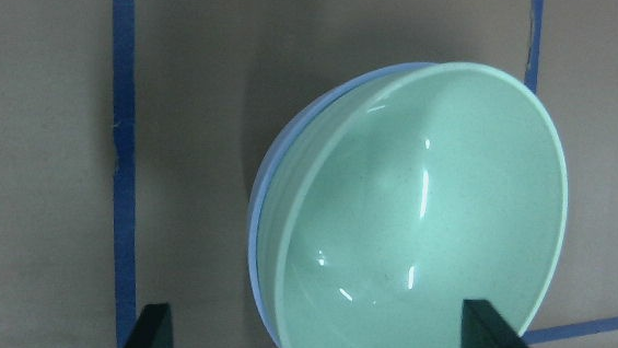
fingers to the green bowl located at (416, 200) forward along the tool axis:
11.8 centimeters
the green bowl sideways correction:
6.4 centimeters right
